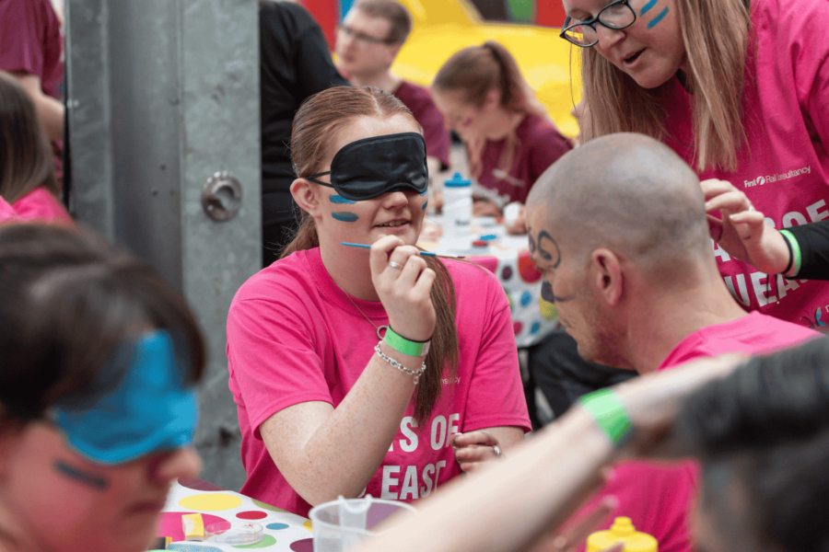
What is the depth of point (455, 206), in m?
3.385
